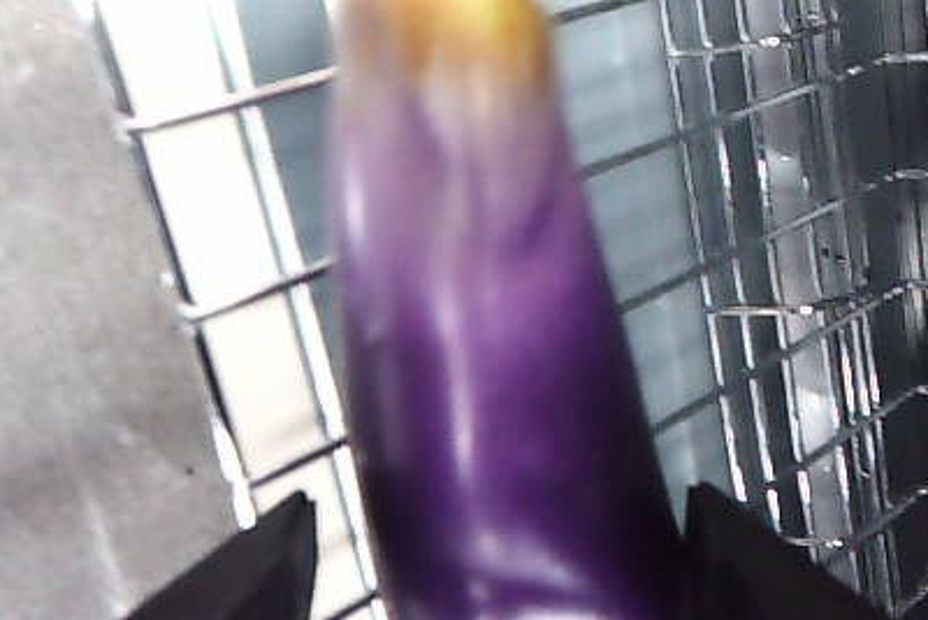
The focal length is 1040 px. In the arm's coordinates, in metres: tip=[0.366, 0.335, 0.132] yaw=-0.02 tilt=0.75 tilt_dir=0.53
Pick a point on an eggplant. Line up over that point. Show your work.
Eggplant: pixel (504, 414)
Where the gripper would land: (507, 522)
Error right in the image ≈ -0.007 m
Error up in the image ≈ 0.014 m
Image right, in the arm's axes = (cos(yaw), sin(yaw)) = (cos(-0.02), sin(-0.02)) = (1.000, -0.020)
Image up, in the arm's axes = (-sin(yaw), cos(yaw)) = (0.020, 1.000)
Move = error right · image right + error up · image up = -0.007 · (1.000, -0.020) + 0.014 · (0.020, 1.000) = (-0.007, 0.014) m
New position = tip + move = (0.366, 0.335) + (-0.007, 0.014) = (0.359, 0.349) m
Distance to move = √((-0.007)² + 0.014²) = 0.016 m
Lined up before the move (within 0.02 m)? 0.016 < 0.02, so yes
